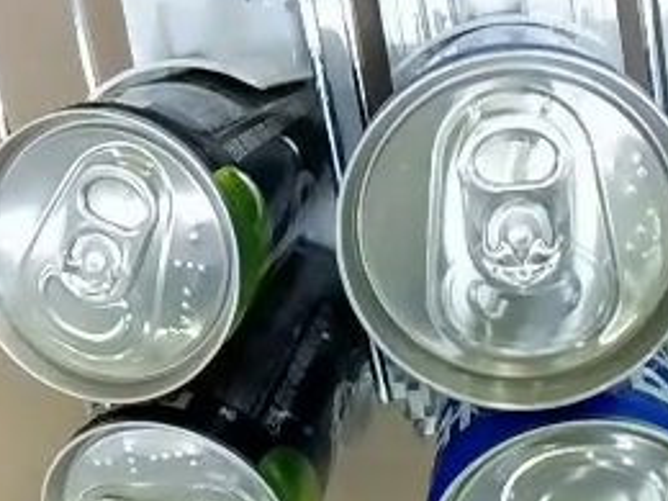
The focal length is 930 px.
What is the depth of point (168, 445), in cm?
16.2
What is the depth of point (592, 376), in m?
0.133
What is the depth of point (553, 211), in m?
0.126
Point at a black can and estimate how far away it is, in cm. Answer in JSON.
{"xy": [186, 481], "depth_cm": 16.4}
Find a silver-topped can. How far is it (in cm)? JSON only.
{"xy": [522, 235], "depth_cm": 12.7}
